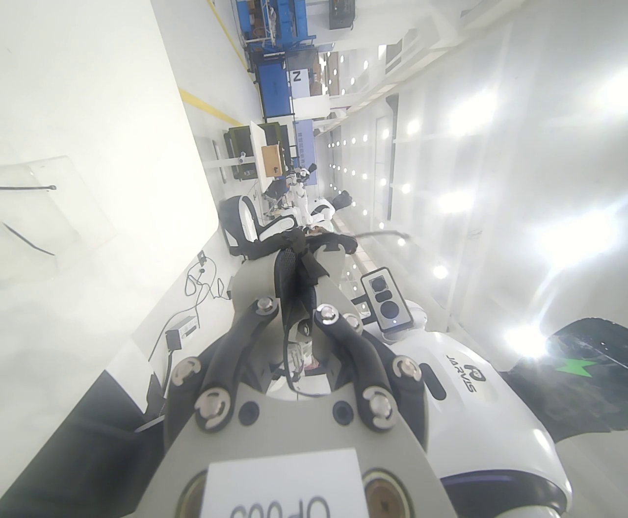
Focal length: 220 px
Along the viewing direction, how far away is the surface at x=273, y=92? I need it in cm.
around 579.0 cm
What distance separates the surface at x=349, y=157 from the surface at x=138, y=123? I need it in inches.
around 292.4 in
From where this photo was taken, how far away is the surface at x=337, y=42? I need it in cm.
around 481.4 cm
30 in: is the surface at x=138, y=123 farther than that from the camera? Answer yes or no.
no
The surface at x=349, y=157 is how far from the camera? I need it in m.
around 6.974 m
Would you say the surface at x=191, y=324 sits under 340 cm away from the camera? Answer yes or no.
yes
